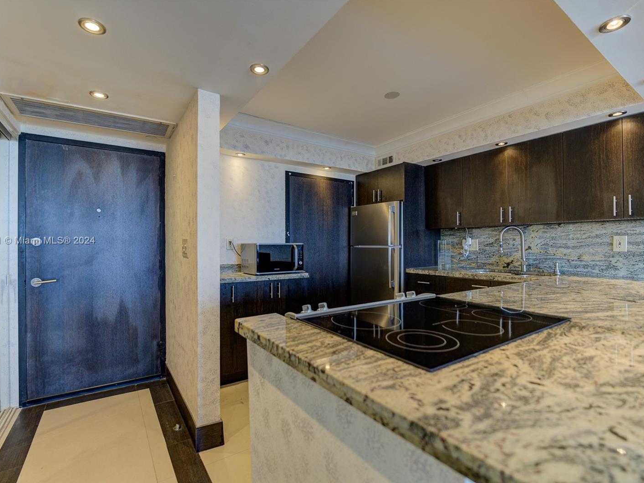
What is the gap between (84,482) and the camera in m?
1.66

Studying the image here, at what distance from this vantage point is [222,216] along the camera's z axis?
10.8ft

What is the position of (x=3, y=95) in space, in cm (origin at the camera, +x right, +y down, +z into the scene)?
(-207, -95, 199)

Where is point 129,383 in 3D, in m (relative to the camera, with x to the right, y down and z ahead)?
(-1.75, 1.29, 2.82)

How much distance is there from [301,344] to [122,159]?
2.86 metres

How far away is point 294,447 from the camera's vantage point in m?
0.93

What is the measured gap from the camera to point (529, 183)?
3.01 meters

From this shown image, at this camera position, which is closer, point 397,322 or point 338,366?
point 338,366

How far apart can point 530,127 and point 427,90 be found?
98 cm

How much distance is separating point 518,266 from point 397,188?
4.90 feet

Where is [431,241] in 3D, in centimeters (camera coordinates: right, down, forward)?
(135, -1, 395)

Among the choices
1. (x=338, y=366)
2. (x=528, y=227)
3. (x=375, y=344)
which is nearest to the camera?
(x=338, y=366)

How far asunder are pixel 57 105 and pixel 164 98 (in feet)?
2.64

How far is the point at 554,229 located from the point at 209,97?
3.20m

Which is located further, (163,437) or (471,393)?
(163,437)

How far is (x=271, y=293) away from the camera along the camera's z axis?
309 cm

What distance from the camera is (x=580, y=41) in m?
2.11

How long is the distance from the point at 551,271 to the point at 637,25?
7.03ft

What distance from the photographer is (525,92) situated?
2.81m

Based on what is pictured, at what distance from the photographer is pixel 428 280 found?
134 inches

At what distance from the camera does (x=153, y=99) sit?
7.00 feet

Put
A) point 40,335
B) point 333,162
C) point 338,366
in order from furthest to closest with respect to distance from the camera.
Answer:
point 333,162 > point 40,335 > point 338,366

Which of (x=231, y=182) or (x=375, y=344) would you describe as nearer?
(x=375, y=344)
